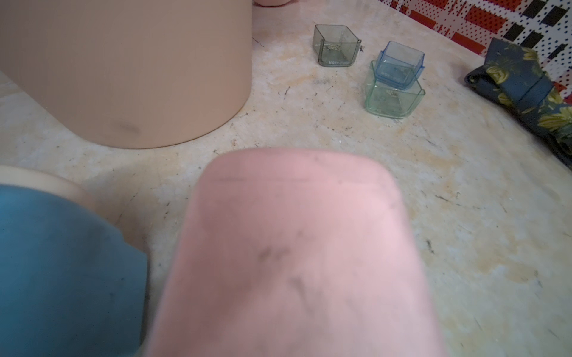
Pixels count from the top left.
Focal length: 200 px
Prompt: Measured from the camera, is pixel (483, 71) farther than pixel (212, 31)? Return a boolean.
Response: true

Prompt: What's the distance from my viewpoint to pixel (300, 57)? No need to be exact.
Response: About 11 inches from the camera.

Prompt: Give me the depth of pixel (464, 42). No need to be exact.
Response: Around 17 inches.

Prompt: How far into the scene is pixel (294, 142), counting from the camera? No need to be exact.
Response: 8 inches.

Prompt: How far into the scene is pixel (321, 12), counting from the camera? No need to be exact.
Response: About 15 inches from the camera.

